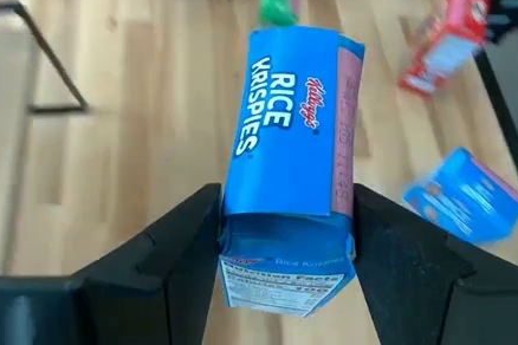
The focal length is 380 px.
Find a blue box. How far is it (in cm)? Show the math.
Pixel: (286, 240)
Edges: (230, 168), (352, 173)
Size in pixels = √((352 − 230)² + (173 − 168)²) = 122 px
True size ≈ 3.1 cm
Depth = focal length × true size ÷ size in pixels = 380 × 3.1 ÷ 122 = 9.7 cm
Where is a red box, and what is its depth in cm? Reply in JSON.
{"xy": [448, 39], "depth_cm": 40.9}
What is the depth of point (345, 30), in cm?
53.9
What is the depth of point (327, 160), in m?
0.094
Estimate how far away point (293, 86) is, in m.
0.103
